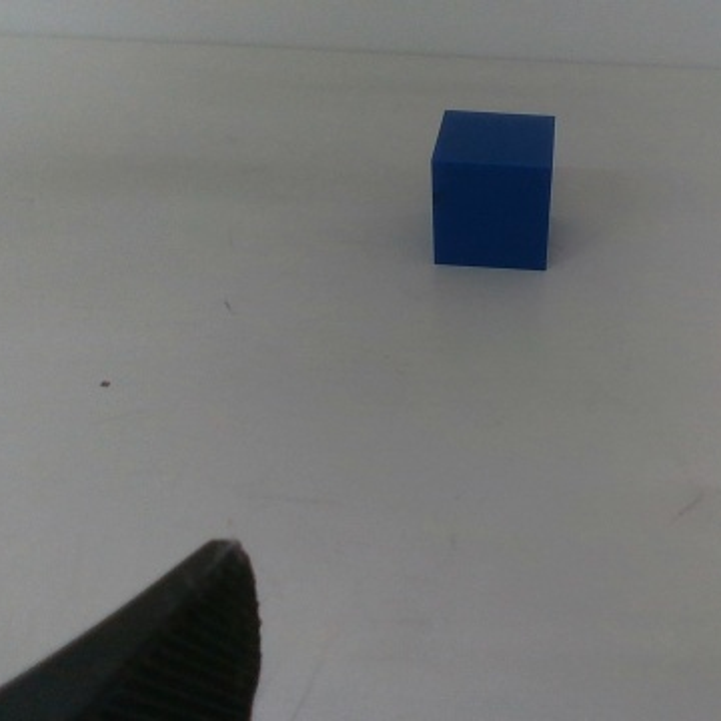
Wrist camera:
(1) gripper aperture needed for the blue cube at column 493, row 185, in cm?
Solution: I'd say 5.0 cm.
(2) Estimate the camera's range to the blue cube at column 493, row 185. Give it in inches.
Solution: About 15.1 in.
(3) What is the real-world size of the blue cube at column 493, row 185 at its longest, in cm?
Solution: I'd guess 7.2 cm.
